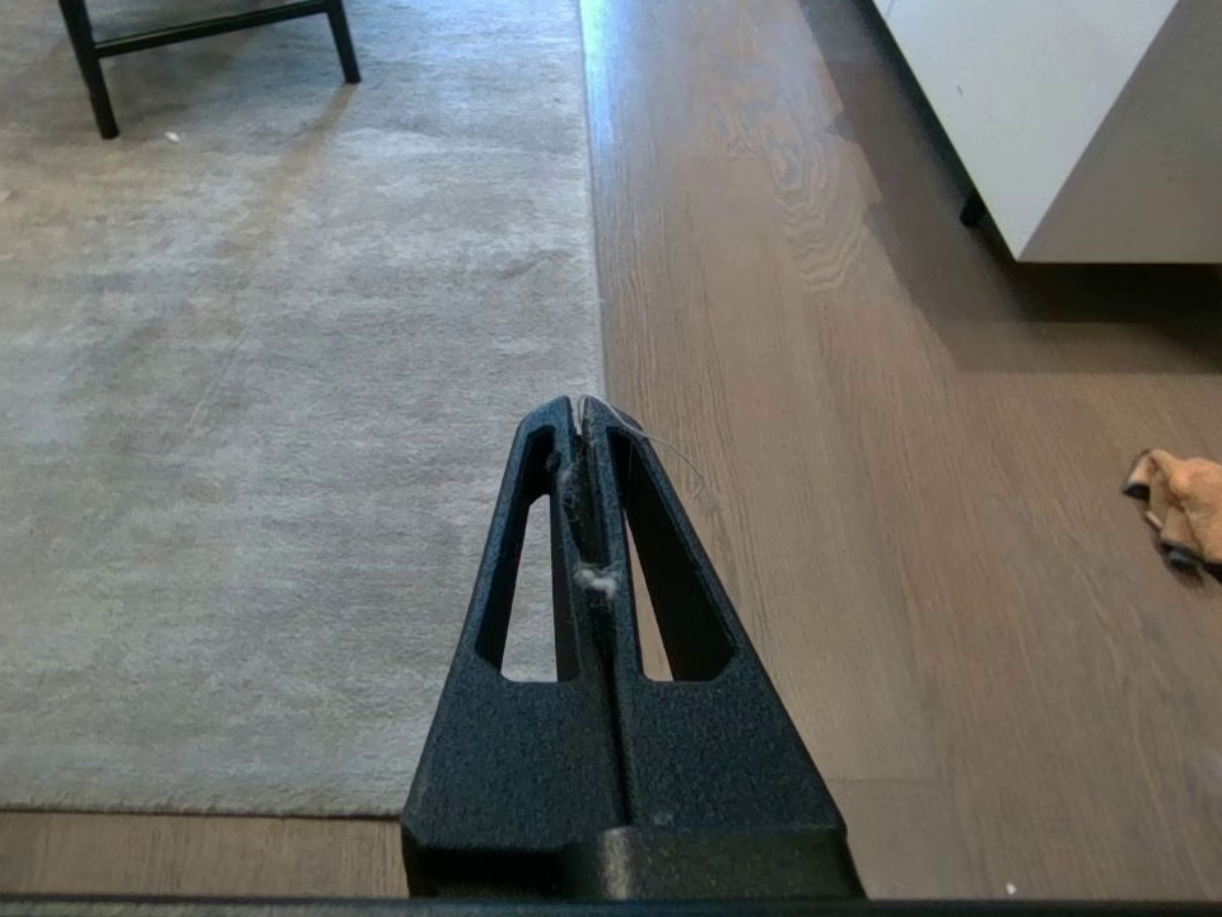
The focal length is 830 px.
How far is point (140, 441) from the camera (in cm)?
92.8
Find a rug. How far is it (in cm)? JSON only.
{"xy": [136, 381], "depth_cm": 98.3}
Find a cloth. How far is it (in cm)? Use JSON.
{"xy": [1207, 515], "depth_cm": 79.7}
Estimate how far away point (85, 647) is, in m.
0.785
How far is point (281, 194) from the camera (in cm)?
119.9
